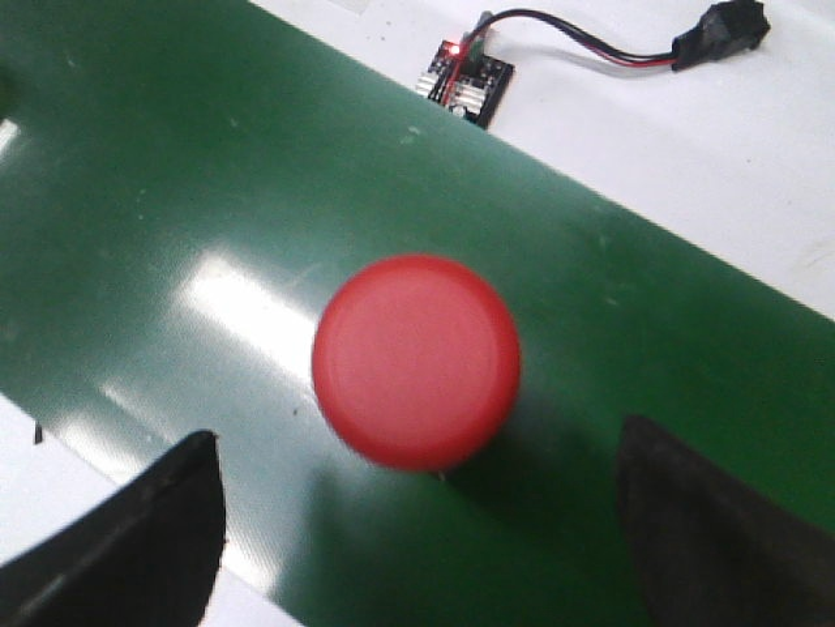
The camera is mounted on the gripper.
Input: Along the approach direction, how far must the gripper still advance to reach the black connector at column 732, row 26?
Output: Around 8.0 in
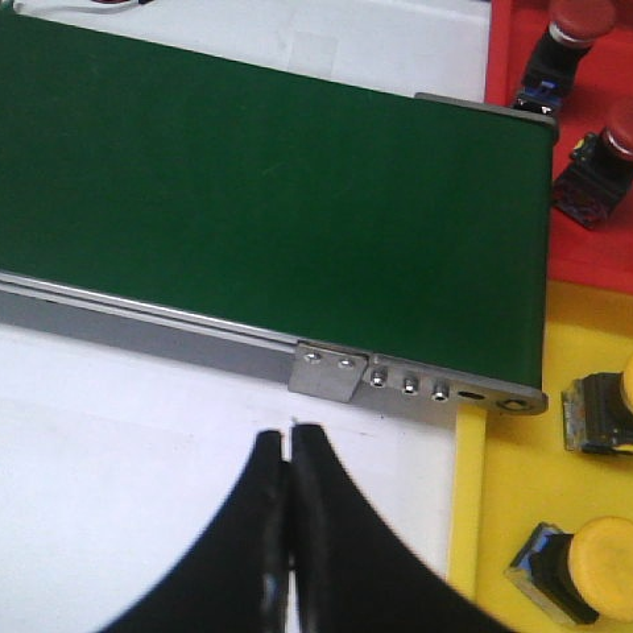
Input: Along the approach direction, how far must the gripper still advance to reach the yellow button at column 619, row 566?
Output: Around 4.0 in
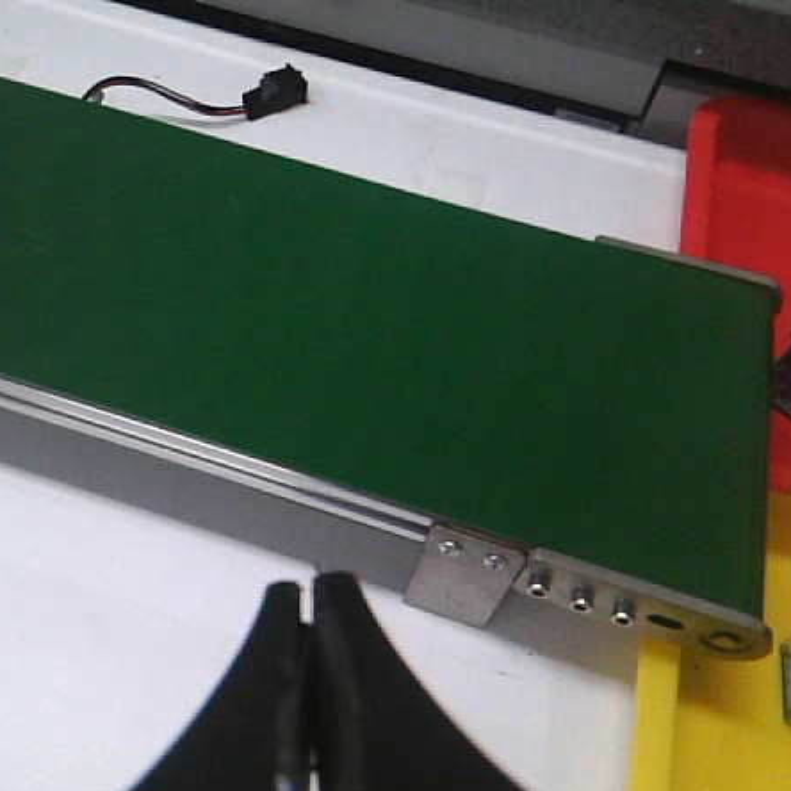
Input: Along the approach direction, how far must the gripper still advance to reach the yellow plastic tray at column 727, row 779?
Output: Around 6.1 in
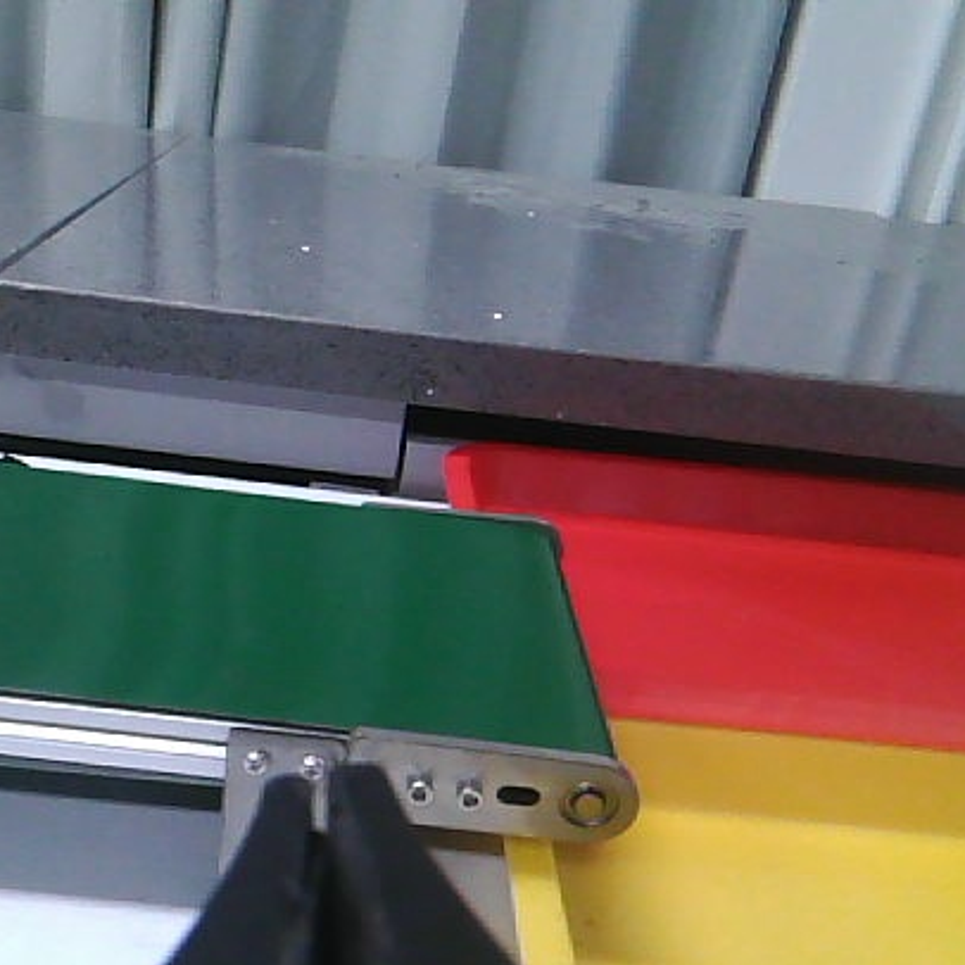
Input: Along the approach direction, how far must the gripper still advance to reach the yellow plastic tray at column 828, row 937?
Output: Around 7.9 in
